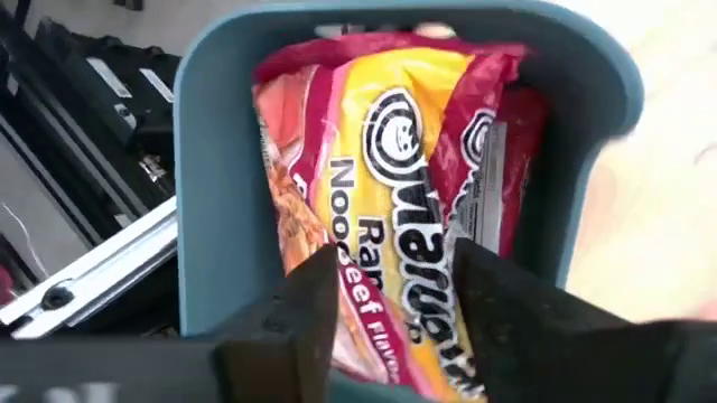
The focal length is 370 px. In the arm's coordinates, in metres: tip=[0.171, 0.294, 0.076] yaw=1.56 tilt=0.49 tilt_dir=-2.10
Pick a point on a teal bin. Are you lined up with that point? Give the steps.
Teal bin: pixel (225, 168)
Going straight down, the gripper lands at: (397, 261)
Offset right in the picture ≈ -0.076 m
Offset up in the picture ≈ 0.027 m
Picture right, in the arm's axes = (cos(yaw), sin(yaw)) = (cos(1.56), sin(1.56)) = (0.011, 1.000)
Picture up, in the arm's axes = (-sin(yaw), cos(yaw)) = (-1.000, 0.011)
Move = offset right × picture right + offset up × picture up = -0.076 × (0.011, 1.000) + 0.027 × (-1.000, 0.011) = (-0.028, -0.076) m
New position = tip + move = (0.171, 0.294) + (-0.028, -0.076) = (0.143, 0.218) m
Distance to move = √((-0.028)² + (-0.076)²) = 0.081 m
Lined up (within 0.02 m)? 0.081 ≥ 0.02, so no
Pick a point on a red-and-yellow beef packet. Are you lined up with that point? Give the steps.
Red-and-yellow beef packet: pixel (381, 168)
Going straight down, the gripper lands at: (397, 261)
Offset right in the picture ≈ -0.004 m
Offset up in the picture ≈ 0.028 m
Picture right, in the arm's axes = (cos(yaw), sin(yaw)) = (cos(1.56), sin(1.56)) = (0.011, 1.000)
Picture up, in the arm's axes = (-sin(yaw), cos(yaw)) = (-1.000, 0.011)
Move = offset right × picture right + offset up × picture up = -0.004 × (0.011, 1.000) + 0.028 × (-1.000, 0.011) = (-0.028, -0.004) m
New position = tip + move = (0.171, 0.294) + (-0.028, -0.004) = (0.143, 0.290) m
Distance to move = √((-0.028)² + (-0.004)²) = 0.028 m
Lined up (within 0.02 m)? 0.028 ≥ 0.02, so no
